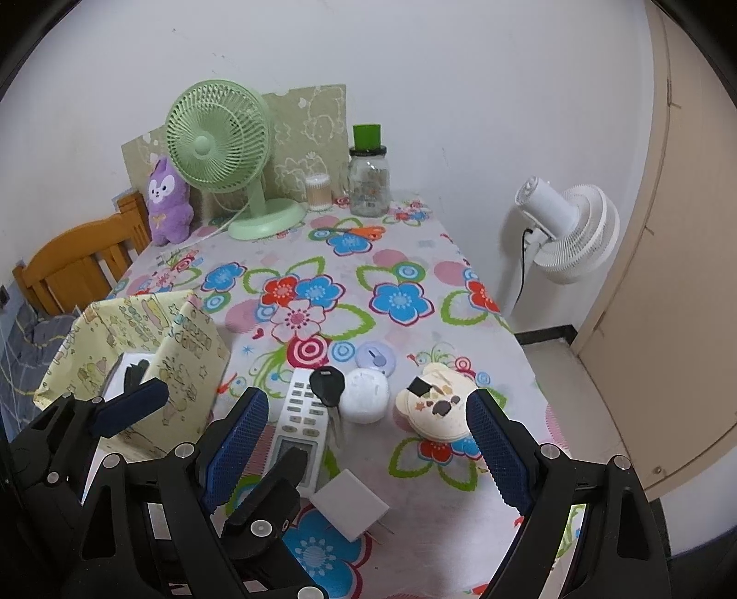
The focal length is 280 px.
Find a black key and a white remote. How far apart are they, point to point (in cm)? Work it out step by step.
Black key: pixel (326, 383), depth ≈ 24.2 cm
White remote: pixel (300, 415), depth ≈ 22.9 cm
Difference across the image ≈ 3.4 cm
Depth difference = 24.2 - 22.9 = 1.3 cm
Distance = √(difference across the image² + depth difference²) = √(3.4² + 1.3²) = 3.6 cm
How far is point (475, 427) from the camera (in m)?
0.10
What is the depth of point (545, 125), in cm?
52.0
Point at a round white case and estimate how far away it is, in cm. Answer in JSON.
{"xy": [369, 408], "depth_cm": 23.4}
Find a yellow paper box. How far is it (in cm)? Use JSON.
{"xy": [194, 341], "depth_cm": 22.7}
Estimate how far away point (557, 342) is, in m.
1.19
